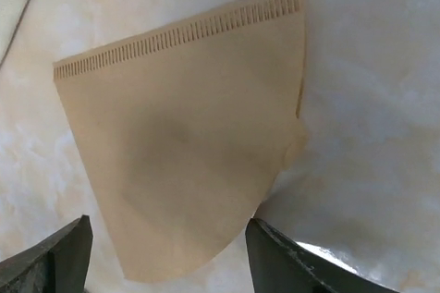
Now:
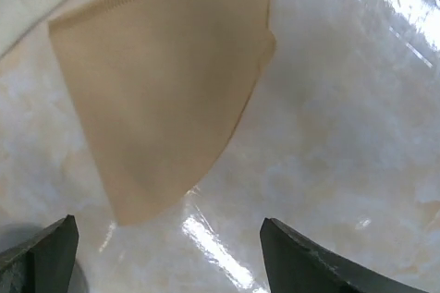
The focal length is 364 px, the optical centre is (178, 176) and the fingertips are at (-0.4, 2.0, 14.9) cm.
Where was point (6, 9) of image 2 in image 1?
out of view
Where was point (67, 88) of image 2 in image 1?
[37, 132]
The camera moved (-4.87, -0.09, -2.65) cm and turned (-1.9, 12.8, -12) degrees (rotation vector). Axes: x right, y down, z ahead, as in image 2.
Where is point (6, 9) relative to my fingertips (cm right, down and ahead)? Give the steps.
Match in image 1: out of view, so can't triangulate
Depth ≈ 18.6 cm
Right of the camera ≈ -8.9 cm
Down from the camera ≈ -8.7 cm
From the fingertips = (right, down, depth) - fingertips = (-8.9, -8.7, 18.6) - (-0.4, 2.0, 14.9) = (-8.5, -10.7, 3.7) cm
Between the fingers? no
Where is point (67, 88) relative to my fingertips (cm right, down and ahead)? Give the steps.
Match in image 1: (37, 132)
Lens distortion: small
Corrected for the turn = (37, 132) rotated by (1.9, -12.8, 12) degrees = (-52, 72)
Shift in x = -52 - 67 = -119 px
Pixels from centre = -52 - 178 = -230 px
Depth = (focal length × move right - pixels from centre × move ahead) / shift = (364 × (-4.87) - (-230) × (-2.65)) / (-119) = (-1772.68 - 609.5) / (-119) = -2382.18 / (-119) = 20.0 cm
Right of the camera = (x - centre x) × depth / focal length = (67 - 178) × 20.0 / 364 = -6.1 cm
Down from the camera = (y - centre y) × depth / focal length = (88 - 176) × 20.0 / 364 = -4.8 cm
From the fingertips = (right, down, depth) - fingertips = (-6.1, -4.8, 20.0) - (-0.4, 2.0, 14.9) = (-5.7, -6.8, 5.1) cm
Between the fingers? no
